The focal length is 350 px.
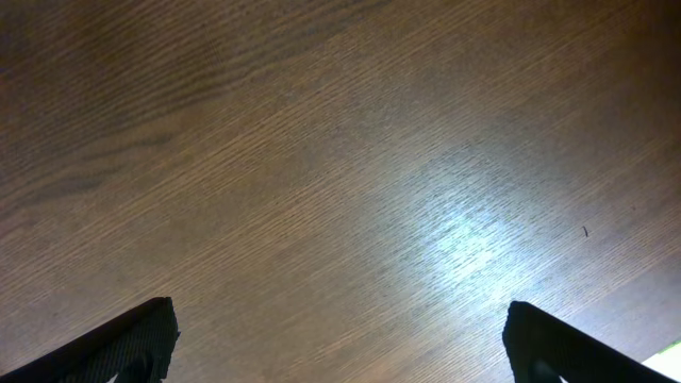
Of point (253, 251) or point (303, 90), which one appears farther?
point (253, 251)

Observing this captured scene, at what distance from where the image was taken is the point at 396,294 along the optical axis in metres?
0.256

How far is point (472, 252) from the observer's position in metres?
0.256

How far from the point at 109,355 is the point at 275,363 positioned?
21.1 cm

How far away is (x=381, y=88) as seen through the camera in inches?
8.52

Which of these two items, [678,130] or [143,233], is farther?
[678,130]

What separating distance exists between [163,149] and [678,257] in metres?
0.404

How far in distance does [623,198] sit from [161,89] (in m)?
0.335

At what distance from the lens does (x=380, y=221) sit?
239 mm

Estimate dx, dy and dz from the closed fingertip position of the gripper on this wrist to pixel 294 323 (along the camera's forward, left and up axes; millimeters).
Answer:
(155, 31, -62)

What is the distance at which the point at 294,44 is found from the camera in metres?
0.203

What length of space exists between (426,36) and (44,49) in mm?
217

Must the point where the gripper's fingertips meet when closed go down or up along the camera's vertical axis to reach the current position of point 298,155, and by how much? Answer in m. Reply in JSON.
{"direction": "up", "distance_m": 0.057}

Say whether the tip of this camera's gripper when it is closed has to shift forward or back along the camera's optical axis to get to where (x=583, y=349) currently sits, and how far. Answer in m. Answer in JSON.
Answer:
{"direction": "back", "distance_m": 0.029}

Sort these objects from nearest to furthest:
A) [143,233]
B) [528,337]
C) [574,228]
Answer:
1. [528,337]
2. [143,233]
3. [574,228]

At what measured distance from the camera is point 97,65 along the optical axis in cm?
19.1

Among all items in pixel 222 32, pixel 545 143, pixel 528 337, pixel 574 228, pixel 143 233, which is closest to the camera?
pixel 528 337

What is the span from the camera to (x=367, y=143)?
22.4 cm

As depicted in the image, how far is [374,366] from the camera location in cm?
27.0

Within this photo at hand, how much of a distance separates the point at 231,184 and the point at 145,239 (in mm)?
66

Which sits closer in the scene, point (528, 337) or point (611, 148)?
point (528, 337)

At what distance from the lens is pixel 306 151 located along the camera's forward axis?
22.0 centimetres

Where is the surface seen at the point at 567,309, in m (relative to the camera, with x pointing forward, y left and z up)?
(0.282, -0.190, -0.098)

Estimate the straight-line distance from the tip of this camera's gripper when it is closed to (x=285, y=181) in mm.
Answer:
138

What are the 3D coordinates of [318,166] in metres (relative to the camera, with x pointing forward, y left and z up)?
(0.223, 0.012, 0.015)

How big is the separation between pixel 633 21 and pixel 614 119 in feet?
0.210

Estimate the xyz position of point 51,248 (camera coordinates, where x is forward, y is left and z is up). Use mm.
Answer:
(214, 179, -36)
